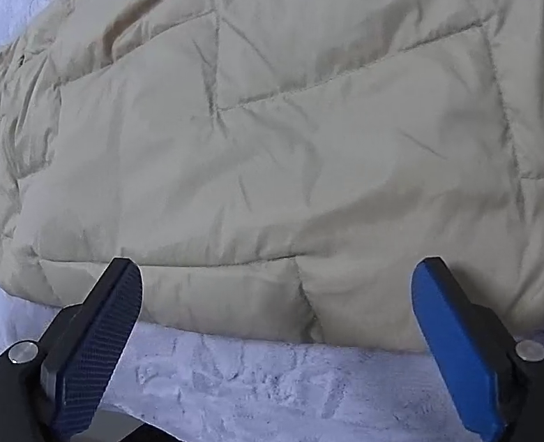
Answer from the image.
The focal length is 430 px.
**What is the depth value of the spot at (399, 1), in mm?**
I'd estimate 133 mm.

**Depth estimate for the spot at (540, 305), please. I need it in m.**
Close to 0.115 m.

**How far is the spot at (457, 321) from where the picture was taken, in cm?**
8.8 cm, roughly.

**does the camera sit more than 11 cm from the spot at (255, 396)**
yes

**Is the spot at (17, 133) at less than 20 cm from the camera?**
no

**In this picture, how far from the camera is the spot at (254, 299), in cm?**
Roughly 16.9 cm.

